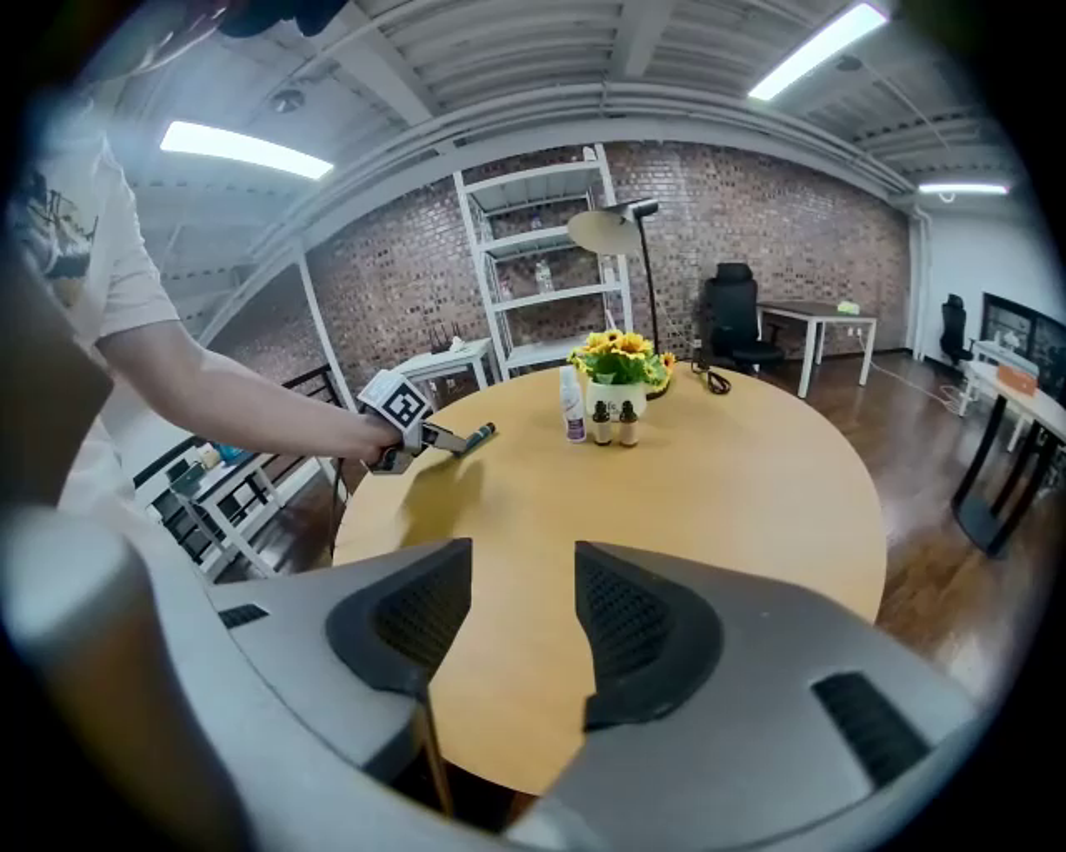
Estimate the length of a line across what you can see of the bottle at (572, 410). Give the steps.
Actual size ≈ 14.1 cm
Edge pixels: (564, 366), (579, 441)
Size in pixels = √((579 - 564)² + (441 - 366)²) = 76 px
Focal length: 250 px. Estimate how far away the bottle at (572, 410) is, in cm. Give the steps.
Distance from the camera = focal length × actual size / size in pixels = 250 × 14.1 / 76 = 46.4 cm
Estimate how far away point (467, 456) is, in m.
0.503
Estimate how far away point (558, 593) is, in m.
0.225
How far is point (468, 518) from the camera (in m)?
0.348
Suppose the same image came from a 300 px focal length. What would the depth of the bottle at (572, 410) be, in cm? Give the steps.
Distance from the camera = focal length × actual size / size in pixels = 300 × 14.1 / 76 = 55.7 cm
